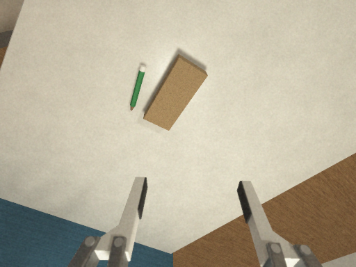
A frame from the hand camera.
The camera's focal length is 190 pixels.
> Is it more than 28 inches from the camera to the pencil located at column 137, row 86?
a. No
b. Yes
a
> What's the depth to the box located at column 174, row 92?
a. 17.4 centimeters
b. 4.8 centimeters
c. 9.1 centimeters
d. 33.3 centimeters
d
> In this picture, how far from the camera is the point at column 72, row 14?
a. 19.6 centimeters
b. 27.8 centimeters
b
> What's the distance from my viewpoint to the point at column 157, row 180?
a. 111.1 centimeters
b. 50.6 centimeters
b
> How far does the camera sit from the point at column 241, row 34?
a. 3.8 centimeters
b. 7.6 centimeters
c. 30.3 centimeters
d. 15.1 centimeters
c
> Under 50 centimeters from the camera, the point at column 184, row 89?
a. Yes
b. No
a
